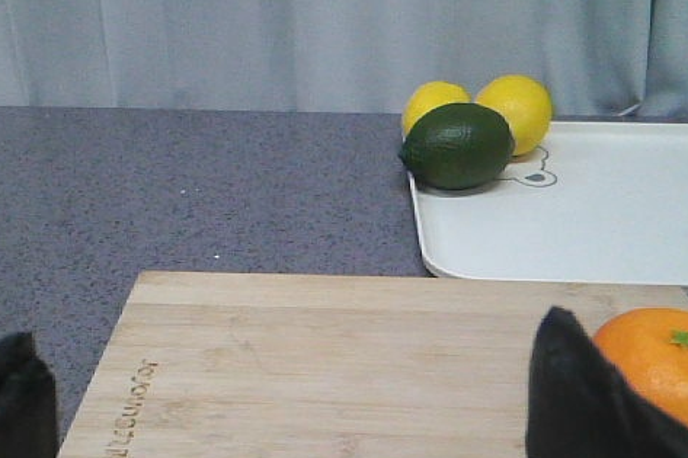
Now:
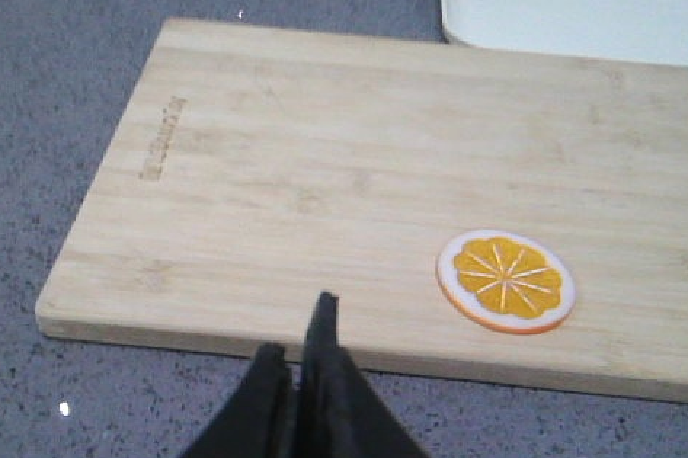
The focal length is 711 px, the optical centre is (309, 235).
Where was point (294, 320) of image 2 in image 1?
out of view
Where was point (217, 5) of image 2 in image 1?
[194, 248]
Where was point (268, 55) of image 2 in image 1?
[244, 304]
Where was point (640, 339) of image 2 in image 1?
out of view
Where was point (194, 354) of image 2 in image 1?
out of view
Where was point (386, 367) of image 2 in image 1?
out of view
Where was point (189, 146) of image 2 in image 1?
[159, 420]
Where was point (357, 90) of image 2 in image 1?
[339, 338]
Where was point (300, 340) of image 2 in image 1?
out of view
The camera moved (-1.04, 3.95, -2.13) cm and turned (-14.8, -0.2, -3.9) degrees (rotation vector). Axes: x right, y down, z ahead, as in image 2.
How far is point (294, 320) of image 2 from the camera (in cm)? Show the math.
In image 1: out of view, so can't triangulate
Depth by eye ≈ 29.2 cm
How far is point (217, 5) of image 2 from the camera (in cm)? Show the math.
In image 1: (194, 248)
Lens distortion: small
With the camera's turn undone = (194, 248) rotated by (14.8, 0.2, 3.9) degrees = (199, 53)
Disparity in y = 53 − 5 = 48 px
Pixels from centre = 53 − 235 = -182 px
Depth = (focal length × move down − pixels from centre × move ahead) / disparity = (711 × 3.95 − (-182) × (-2.13)) / 48 = (2808.45 − 387.66) / 48 = 2420.79 / 48 = 50.4 cm
